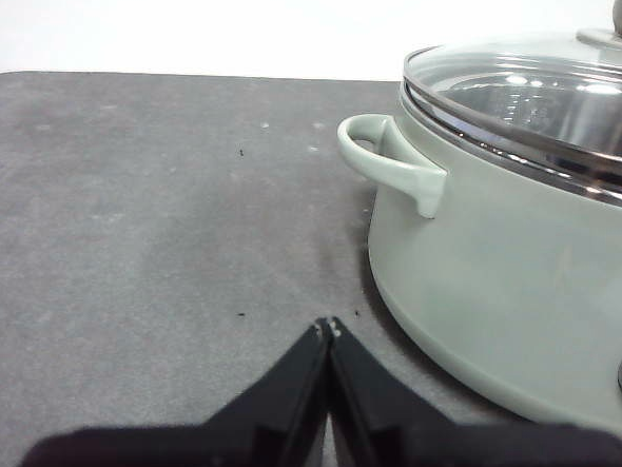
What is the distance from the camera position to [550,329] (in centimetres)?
20.1

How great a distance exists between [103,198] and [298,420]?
14.78 inches

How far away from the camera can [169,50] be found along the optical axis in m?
0.711

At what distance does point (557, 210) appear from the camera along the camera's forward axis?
0.181 metres

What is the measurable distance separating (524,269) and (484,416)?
0.307 ft

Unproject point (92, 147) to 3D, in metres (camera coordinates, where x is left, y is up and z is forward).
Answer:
(0.221, 0.088, 0.496)

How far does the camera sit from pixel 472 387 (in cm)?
24.4

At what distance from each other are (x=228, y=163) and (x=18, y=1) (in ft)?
1.392

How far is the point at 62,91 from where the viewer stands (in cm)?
63.7

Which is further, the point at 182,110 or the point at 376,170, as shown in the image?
the point at 182,110

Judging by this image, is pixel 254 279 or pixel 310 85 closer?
pixel 254 279

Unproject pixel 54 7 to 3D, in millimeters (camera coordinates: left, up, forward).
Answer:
(346, 305, 661)

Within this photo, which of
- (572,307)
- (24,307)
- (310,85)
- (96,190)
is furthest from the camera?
(310,85)

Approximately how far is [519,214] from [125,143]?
0.429 m

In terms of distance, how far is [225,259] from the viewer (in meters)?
0.350

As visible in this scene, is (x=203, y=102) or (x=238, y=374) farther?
(x=203, y=102)

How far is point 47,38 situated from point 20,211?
1.340ft

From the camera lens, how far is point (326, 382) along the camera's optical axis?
115 millimetres

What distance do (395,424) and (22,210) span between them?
401 mm

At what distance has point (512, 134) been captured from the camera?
0.187 m

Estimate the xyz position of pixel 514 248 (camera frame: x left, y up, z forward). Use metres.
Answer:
(-0.085, -0.006, 0.197)

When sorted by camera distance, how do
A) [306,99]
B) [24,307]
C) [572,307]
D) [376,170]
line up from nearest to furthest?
[572,307]
[376,170]
[24,307]
[306,99]

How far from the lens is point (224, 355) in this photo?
27.5 centimetres
